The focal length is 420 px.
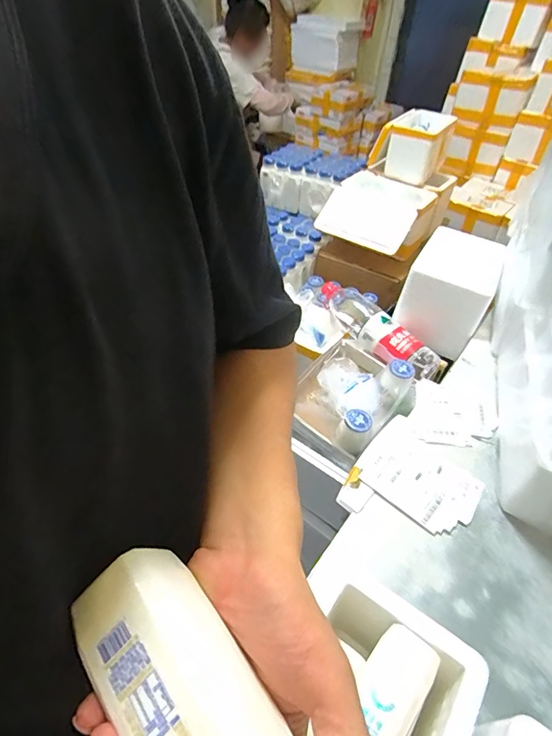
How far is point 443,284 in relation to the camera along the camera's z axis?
33.78 inches

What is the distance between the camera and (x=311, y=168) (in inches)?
50.99

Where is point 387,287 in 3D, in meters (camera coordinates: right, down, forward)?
(0.313, -0.225, 1.167)

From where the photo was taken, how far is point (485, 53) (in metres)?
1.59

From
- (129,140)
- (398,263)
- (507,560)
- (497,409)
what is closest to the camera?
(129,140)

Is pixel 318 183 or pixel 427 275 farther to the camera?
pixel 318 183

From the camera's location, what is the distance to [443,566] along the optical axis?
0.56 m

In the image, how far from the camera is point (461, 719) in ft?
1.10

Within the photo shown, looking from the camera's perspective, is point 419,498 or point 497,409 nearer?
point 419,498

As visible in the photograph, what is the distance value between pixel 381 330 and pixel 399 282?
307 millimetres

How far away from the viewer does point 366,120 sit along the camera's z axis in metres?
2.15

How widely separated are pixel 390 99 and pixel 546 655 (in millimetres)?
2709

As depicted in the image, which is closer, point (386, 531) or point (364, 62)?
point (386, 531)

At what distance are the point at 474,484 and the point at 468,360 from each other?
0.30m

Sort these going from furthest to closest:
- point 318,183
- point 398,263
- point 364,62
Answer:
1. point 364,62
2. point 318,183
3. point 398,263

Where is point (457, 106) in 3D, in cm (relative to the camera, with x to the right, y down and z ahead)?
(70.1, -100.7, 160.4)

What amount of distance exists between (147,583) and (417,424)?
0.61 metres

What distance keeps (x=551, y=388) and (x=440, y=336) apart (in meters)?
0.43

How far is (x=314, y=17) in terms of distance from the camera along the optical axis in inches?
87.35

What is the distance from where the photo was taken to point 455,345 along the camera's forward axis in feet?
3.02

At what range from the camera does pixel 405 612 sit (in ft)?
1.23

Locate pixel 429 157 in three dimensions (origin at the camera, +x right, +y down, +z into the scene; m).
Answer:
(0.414, -0.566, 1.121)
